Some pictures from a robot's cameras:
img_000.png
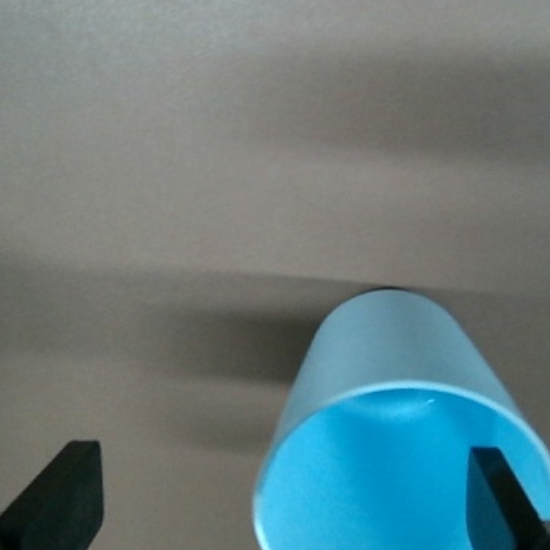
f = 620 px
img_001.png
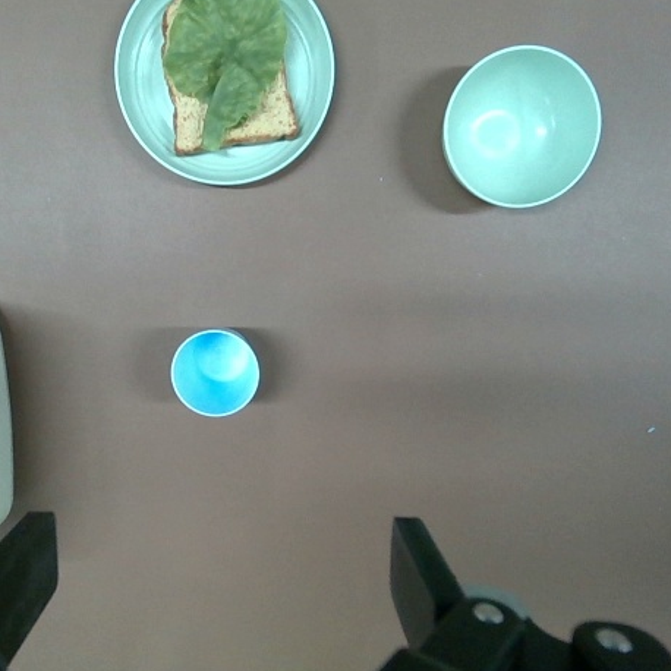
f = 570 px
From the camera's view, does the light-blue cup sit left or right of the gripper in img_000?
right
